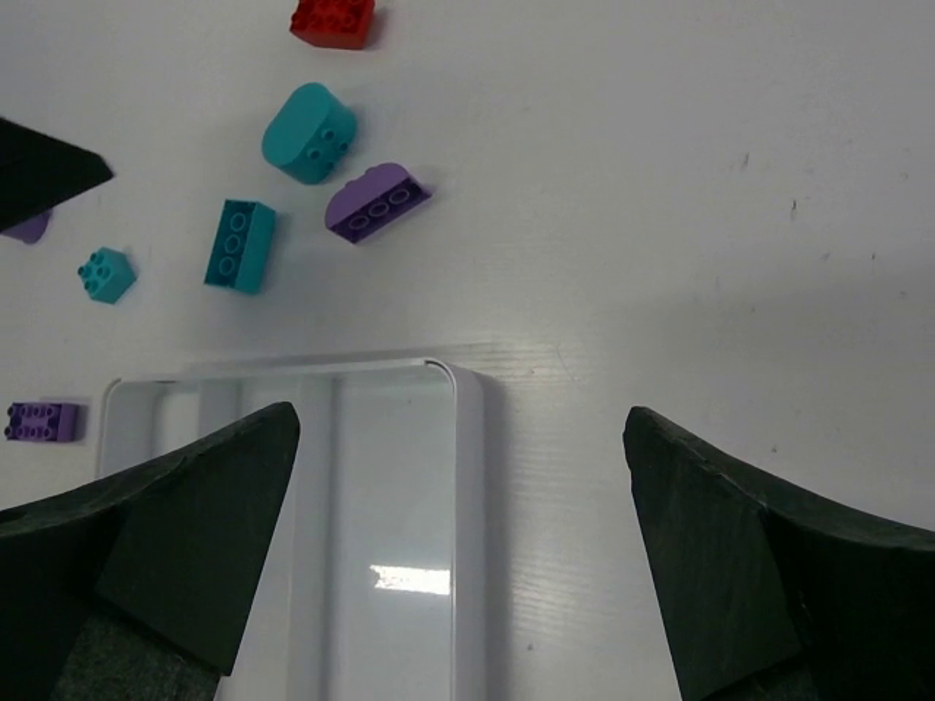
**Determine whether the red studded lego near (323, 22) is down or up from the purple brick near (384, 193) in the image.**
up

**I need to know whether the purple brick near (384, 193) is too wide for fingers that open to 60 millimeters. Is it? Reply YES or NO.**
NO

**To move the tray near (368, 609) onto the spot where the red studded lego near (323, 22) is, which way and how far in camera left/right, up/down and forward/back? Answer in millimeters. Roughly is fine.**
46 left, 388 up, 68 forward

